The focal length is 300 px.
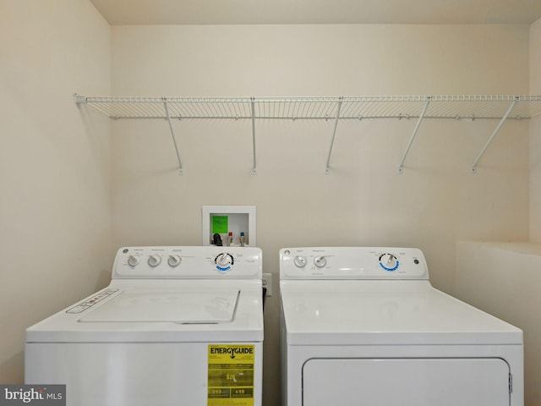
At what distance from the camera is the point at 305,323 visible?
103 centimetres

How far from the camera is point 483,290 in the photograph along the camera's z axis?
1637mm

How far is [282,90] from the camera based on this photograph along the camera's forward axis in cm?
182

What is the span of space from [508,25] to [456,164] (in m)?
0.88

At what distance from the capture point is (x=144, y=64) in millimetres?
1827

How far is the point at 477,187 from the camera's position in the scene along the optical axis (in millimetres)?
1836

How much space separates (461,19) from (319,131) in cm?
105

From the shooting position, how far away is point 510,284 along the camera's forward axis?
4.80ft

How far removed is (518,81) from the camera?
5.96 feet

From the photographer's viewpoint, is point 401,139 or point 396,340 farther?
point 401,139

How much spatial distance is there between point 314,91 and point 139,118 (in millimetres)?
1079

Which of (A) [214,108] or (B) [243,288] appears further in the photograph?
(A) [214,108]

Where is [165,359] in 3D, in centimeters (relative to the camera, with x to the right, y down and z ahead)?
(-33, 49, 94)

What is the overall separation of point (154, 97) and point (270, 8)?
0.81 meters

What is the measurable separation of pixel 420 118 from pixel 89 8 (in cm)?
185

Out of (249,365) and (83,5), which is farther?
(83,5)

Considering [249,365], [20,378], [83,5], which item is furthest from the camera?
[83,5]

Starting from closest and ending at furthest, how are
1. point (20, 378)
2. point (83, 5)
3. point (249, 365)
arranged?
1. point (249, 365)
2. point (20, 378)
3. point (83, 5)

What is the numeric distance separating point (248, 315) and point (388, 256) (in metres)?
0.88

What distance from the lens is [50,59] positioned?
4.33 feet

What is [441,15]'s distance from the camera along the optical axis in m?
1.74

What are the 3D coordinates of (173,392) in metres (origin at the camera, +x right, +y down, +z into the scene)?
(-0.30, 0.58, 0.93)

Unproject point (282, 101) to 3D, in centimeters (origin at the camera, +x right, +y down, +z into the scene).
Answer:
(7, -56, 165)
